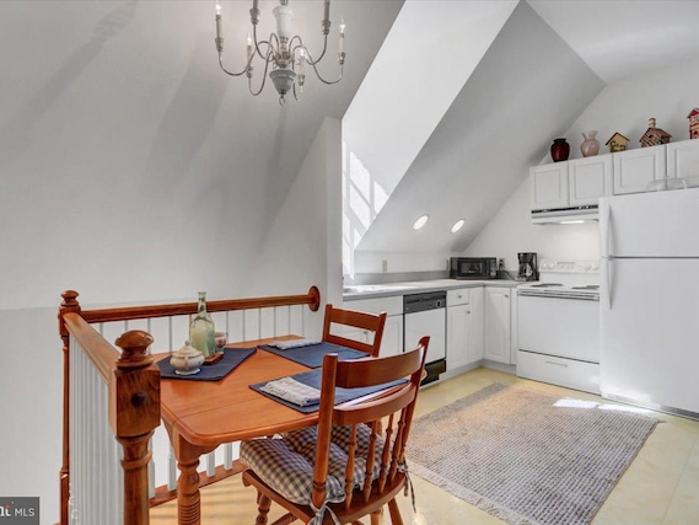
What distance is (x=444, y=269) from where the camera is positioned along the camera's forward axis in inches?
191

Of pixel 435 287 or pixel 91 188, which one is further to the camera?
pixel 435 287

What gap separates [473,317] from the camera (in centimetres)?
406

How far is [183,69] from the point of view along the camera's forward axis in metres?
2.02

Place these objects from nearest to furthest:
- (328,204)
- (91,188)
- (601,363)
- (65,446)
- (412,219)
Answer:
(65,446)
(91,188)
(328,204)
(601,363)
(412,219)

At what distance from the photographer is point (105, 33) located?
5.80 ft

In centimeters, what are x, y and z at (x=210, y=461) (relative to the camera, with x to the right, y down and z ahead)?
(-77, 110, 220)

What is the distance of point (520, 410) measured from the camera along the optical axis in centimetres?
314

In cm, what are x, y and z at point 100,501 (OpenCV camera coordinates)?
(-58, 55, 92)

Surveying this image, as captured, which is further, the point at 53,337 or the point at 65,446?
the point at 53,337

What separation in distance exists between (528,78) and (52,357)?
3990 mm

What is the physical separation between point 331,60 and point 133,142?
120 centimetres

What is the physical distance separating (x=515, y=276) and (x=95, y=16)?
14.3 ft

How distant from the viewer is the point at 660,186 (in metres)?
3.19

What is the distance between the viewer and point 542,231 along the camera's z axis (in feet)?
14.4

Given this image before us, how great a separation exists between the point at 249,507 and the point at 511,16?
3.36 m

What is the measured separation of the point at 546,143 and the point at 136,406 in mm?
4605

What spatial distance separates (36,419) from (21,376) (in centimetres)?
28

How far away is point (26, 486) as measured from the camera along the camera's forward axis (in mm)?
2304

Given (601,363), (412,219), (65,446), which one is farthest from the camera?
(412,219)

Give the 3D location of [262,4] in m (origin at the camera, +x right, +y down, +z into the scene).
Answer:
(-0.43, -1.28, 1.97)

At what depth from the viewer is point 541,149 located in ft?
14.1

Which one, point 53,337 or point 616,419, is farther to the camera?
point 616,419
